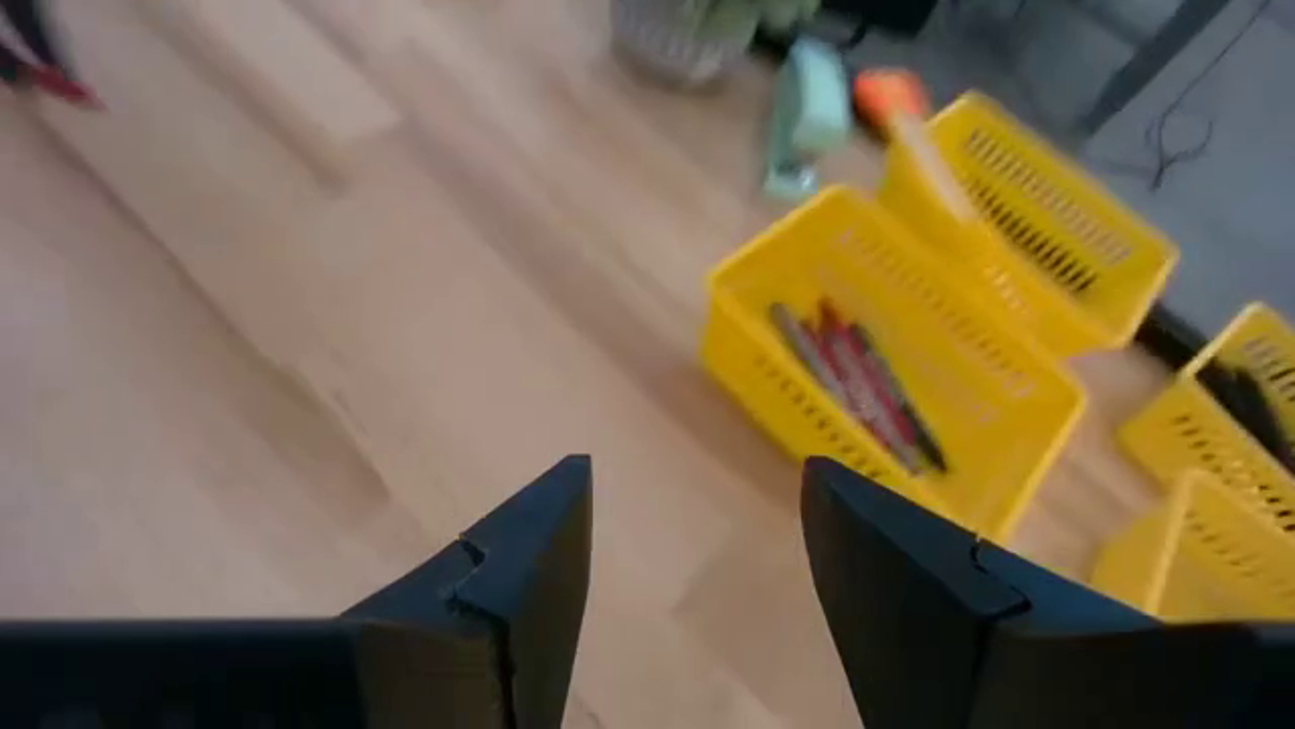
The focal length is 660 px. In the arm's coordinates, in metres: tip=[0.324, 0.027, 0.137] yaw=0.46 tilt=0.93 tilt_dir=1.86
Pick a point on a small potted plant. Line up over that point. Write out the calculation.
Small potted plant: pixel (680, 39)
Spot straight below the gripper: (582, 640)
Error right in the image ≈ 0.037 m
Error up in the image ≈ 0.324 m
Image right, in the arm's axes = (cos(yaw), sin(yaw)) = (cos(0.46), sin(0.46)) = (0.896, 0.444)
Image up, in the arm's axes = (-sin(yaw), cos(yaw)) = (-0.444, 0.896)
Move = error right × image right + error up × image up = 0.037 × (0.896, 0.444) + 0.324 × (-0.444, 0.896) = (-0.111, 0.307) m
New position = tip + move = (0.324, 0.027) + (-0.111, 0.307) = (0.213, 0.334) m
Length of the move = √((-0.111)² + 0.307²) = 0.326 m
Already lined up (within 0.02 m)? 0.326 ≥ 0.02, so no
